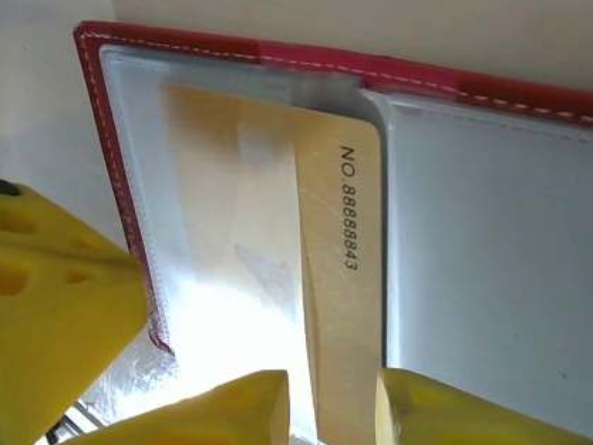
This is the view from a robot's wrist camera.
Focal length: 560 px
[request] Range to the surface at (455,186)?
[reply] Estimated at 8.8 centimetres.
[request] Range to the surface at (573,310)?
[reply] Estimated at 8.4 centimetres.
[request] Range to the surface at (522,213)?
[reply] Estimated at 8.3 centimetres.
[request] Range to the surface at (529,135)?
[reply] Estimated at 7.7 centimetres.
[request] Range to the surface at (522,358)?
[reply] Estimated at 9.4 centimetres.
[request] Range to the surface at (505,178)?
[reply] Estimated at 8.2 centimetres.
